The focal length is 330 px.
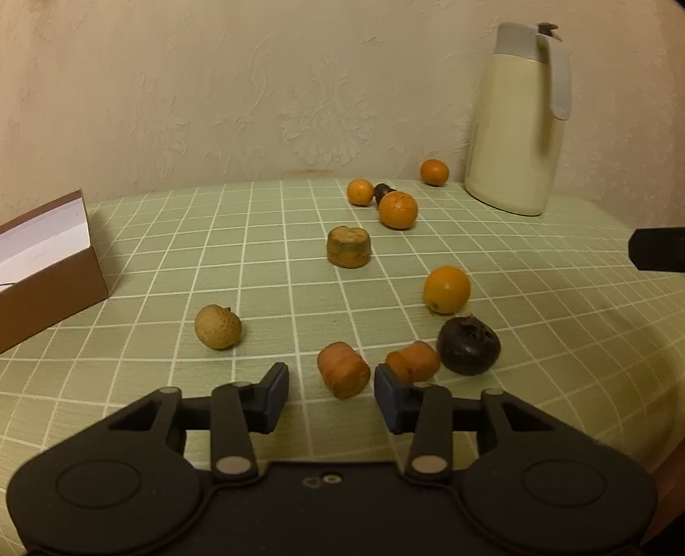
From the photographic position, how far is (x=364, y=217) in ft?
1.163

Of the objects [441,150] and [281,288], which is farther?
[441,150]

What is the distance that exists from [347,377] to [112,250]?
277 millimetres

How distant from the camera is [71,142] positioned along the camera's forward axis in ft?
1.127

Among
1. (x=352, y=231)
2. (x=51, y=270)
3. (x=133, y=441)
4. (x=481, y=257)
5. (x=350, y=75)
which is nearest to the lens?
(x=133, y=441)

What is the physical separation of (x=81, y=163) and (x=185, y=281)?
1.147 ft

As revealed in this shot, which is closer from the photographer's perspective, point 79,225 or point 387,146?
point 79,225

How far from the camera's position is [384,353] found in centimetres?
19.4

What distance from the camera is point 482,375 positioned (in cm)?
18.1

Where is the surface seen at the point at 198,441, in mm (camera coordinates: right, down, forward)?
(-68, 77, 132)

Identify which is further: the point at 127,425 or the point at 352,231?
the point at 352,231

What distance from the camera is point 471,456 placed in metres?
0.133

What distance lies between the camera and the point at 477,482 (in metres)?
0.051

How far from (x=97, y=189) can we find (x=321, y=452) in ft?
1.643

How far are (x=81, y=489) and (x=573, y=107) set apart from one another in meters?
0.756

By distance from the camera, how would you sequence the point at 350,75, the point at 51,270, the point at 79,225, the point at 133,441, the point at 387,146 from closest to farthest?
the point at 133,441 < the point at 51,270 < the point at 79,225 < the point at 350,75 < the point at 387,146

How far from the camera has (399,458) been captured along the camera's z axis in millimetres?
134

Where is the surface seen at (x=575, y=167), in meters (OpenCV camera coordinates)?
(0.485, -0.236, 0.537)

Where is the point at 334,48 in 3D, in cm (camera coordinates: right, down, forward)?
(-0.9, -31.3, 37.3)

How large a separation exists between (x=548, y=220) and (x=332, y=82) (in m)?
0.359

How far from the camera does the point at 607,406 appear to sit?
15.2 centimetres

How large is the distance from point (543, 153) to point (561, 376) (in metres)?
0.309

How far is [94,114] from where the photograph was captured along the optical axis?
335 mm
